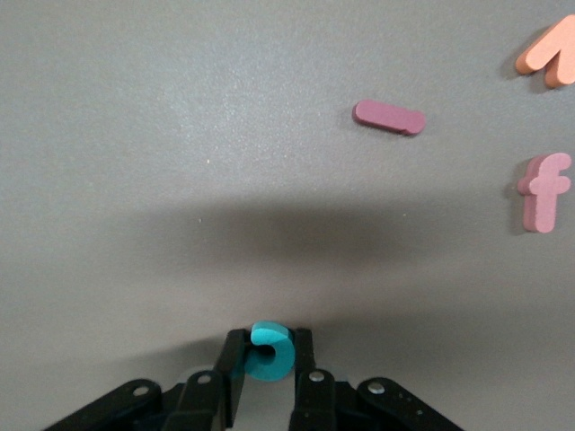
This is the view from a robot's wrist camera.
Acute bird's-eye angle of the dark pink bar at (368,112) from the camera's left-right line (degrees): 12
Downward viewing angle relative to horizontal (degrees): 83
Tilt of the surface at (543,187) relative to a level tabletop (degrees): 1
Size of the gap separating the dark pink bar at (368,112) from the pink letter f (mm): 48
